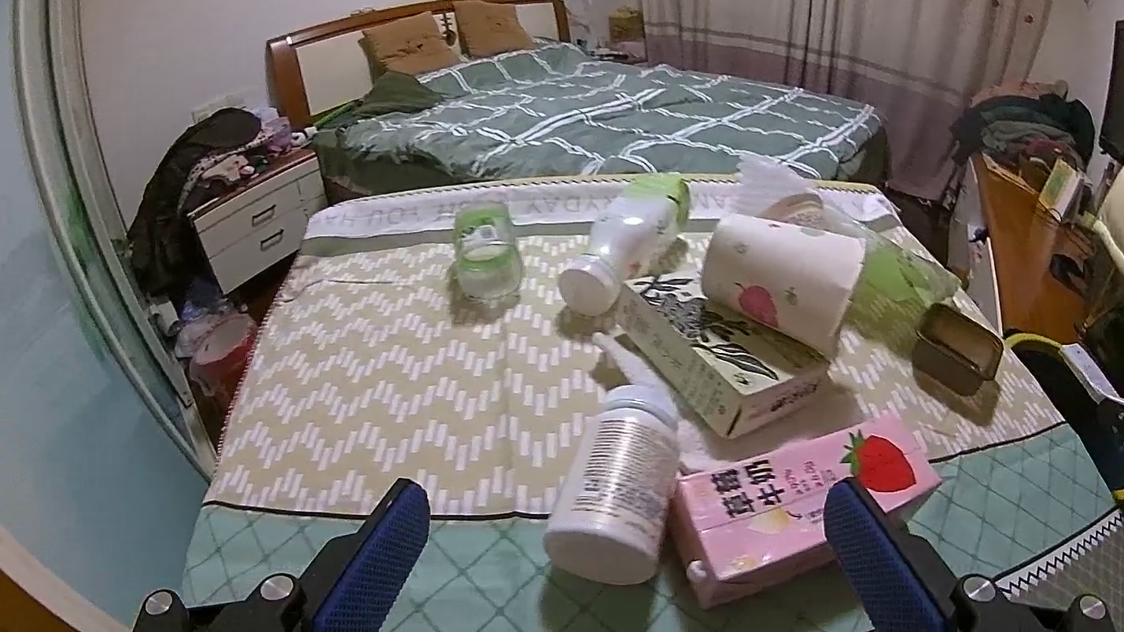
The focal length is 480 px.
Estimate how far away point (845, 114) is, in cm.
166.4
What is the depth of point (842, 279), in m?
0.228
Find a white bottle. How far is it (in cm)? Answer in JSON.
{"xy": [604, 531], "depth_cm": 16.6}
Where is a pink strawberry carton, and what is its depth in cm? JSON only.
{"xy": [748, 524], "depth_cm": 17.7}
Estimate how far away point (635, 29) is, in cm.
300.2
